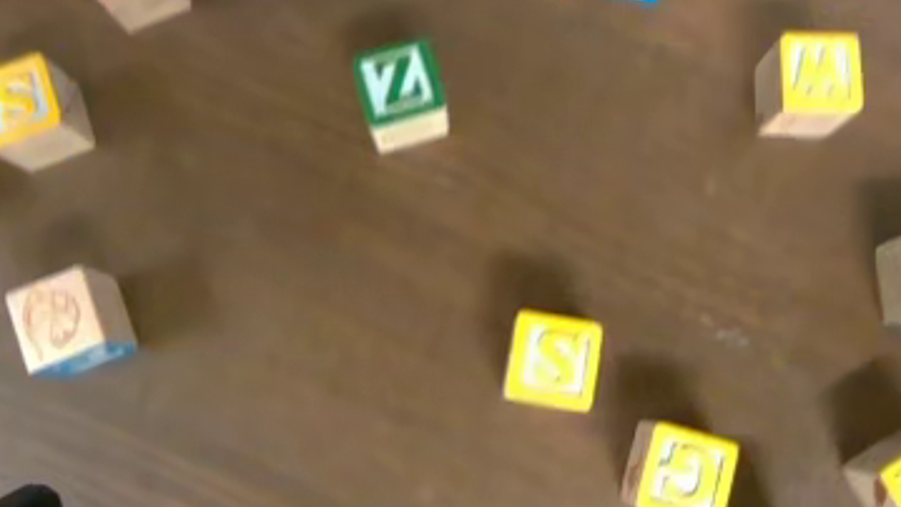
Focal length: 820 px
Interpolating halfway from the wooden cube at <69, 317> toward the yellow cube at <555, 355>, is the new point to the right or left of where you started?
Right.
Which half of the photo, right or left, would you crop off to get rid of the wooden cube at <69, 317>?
Left.
